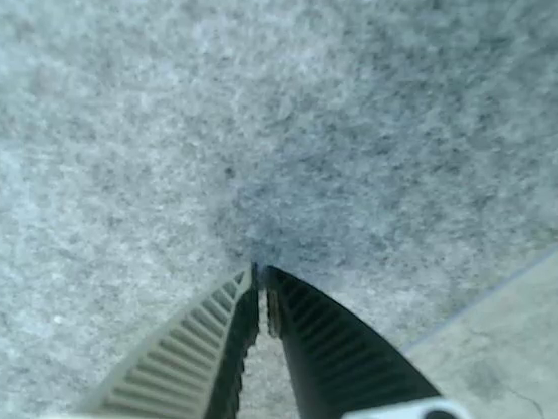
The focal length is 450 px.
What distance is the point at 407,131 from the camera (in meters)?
0.096

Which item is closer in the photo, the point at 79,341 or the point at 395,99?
the point at 395,99

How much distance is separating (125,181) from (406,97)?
6.2 cm

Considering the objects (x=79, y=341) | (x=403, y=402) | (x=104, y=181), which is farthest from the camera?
(x=79, y=341)

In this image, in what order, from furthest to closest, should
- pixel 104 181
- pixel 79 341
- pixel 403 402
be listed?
pixel 79 341
pixel 104 181
pixel 403 402

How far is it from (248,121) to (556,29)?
6.2 centimetres

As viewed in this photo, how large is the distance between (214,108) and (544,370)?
13.8cm

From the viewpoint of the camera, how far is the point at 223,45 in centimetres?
8.4

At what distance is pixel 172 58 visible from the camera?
8.5 cm

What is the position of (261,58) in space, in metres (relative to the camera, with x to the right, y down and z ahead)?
(-0.003, -0.029, 0.086)

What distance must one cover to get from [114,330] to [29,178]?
5.0cm

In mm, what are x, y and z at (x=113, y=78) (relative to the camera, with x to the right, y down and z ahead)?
(-31, -25, 87)

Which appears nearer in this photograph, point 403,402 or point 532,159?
point 403,402

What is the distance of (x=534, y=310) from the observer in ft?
0.434

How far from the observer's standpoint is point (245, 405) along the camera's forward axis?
15.2 centimetres

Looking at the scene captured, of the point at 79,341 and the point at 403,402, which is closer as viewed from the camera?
the point at 403,402

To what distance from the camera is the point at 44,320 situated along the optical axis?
0.405 feet

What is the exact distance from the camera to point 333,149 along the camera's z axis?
98mm

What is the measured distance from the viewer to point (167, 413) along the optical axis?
0.076 metres

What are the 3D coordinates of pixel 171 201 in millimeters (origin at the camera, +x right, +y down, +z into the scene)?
(-25, -2, 104)

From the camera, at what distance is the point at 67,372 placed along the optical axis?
136mm

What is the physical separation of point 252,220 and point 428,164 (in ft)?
0.139
